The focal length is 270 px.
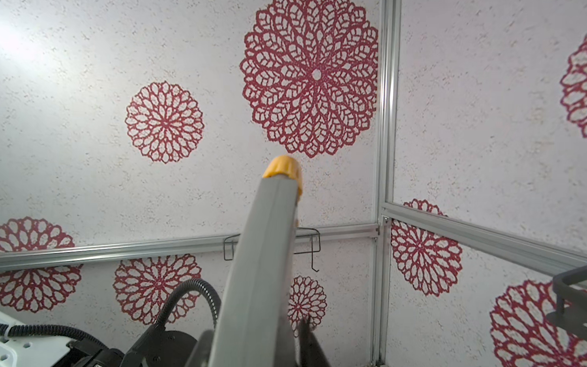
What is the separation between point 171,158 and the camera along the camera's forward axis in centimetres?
59.3

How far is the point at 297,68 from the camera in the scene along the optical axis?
0.670 m

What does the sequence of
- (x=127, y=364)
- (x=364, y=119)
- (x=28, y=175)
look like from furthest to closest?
(x=364, y=119)
(x=28, y=175)
(x=127, y=364)

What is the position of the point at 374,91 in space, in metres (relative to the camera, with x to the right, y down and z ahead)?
(0.205, -0.222, 0.739)

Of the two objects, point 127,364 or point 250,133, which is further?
point 250,133

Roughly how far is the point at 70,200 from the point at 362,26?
80.0 centimetres

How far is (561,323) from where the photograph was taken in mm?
325

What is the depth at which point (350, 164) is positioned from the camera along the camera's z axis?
2.417 ft

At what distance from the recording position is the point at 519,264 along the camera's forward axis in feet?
1.561

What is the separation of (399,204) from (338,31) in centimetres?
43.3

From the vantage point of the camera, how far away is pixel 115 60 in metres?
0.541

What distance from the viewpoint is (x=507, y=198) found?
1.595 feet

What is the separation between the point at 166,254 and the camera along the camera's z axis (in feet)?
1.919

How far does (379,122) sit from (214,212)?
19.08 inches

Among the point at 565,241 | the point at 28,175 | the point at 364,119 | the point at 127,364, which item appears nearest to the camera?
the point at 127,364

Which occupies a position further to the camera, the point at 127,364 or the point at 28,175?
the point at 28,175

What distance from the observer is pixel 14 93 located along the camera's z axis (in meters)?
0.485

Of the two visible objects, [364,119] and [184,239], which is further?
[364,119]

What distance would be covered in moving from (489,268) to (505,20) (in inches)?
15.22

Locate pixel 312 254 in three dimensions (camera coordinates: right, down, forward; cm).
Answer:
(4.6, 17.3, 69.2)

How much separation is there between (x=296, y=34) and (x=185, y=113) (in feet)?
1.051

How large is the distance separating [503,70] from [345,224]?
0.423m

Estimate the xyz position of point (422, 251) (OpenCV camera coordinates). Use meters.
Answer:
(0.296, 0.150, 0.661)
